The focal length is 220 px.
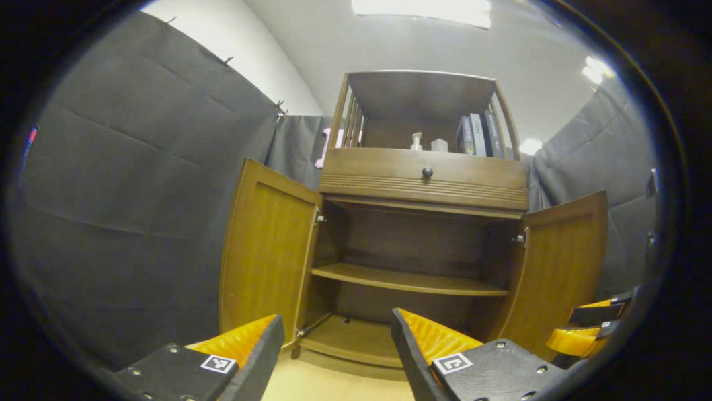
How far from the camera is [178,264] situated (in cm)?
74.0

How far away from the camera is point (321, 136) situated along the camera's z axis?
122.8cm

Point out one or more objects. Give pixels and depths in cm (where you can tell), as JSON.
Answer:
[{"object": "drawer", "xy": [423, 179], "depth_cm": 52.2}, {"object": "shoe cabinet", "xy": [421, 245]}]

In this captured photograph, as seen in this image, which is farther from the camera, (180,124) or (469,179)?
(180,124)

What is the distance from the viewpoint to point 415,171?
0.531 m

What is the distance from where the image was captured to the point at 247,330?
0.102 meters

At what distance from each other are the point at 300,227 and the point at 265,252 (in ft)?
0.412

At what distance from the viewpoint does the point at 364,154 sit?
56.8 centimetres

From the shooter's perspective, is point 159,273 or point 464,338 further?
point 159,273

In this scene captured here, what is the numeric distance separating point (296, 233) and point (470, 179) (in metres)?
0.465

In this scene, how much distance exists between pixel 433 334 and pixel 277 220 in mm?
396

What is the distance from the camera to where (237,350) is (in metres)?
0.077

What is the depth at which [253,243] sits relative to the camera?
14.60 inches

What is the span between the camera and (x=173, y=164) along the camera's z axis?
720 mm

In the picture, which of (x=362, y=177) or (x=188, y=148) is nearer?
(x=362, y=177)

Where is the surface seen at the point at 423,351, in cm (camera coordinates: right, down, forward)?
(4.1, 9.5, 8.8)

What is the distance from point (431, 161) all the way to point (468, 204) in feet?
0.510

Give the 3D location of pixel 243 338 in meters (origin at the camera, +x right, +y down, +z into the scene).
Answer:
(-0.066, 0.094, 0.090)
